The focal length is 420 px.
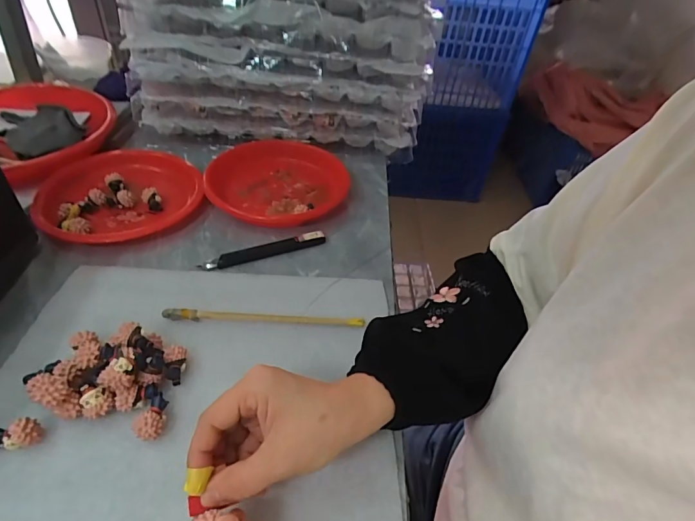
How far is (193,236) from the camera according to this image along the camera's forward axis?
1.615 feet

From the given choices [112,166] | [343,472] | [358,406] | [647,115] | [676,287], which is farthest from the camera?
[647,115]

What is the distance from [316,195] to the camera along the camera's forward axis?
56.0cm

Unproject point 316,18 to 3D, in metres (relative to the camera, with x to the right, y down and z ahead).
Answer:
(-0.040, -0.307, 0.537)

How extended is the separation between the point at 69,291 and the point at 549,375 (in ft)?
1.37

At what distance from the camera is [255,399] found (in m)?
0.25

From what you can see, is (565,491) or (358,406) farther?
(358,406)

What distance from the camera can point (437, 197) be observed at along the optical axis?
2.04 metres

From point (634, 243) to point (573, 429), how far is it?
104 mm

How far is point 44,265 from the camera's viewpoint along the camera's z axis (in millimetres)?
443

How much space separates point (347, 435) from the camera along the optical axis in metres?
0.26

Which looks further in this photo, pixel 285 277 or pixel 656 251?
pixel 285 277

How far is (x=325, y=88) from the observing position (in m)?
0.58

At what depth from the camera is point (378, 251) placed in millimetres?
484

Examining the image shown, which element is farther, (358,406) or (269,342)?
(269,342)

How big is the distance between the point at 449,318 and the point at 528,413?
0.10 m

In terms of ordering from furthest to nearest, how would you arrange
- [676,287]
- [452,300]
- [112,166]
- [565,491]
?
[112,166] > [452,300] > [565,491] > [676,287]

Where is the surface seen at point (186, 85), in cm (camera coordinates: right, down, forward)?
(-22.2, -24.2, 58.4)

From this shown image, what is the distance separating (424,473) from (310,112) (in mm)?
486

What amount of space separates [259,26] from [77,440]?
1.647 ft

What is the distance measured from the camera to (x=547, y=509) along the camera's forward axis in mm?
234

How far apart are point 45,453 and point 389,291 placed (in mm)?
311

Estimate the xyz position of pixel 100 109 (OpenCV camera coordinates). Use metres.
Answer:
(-0.396, -0.242, 0.678)
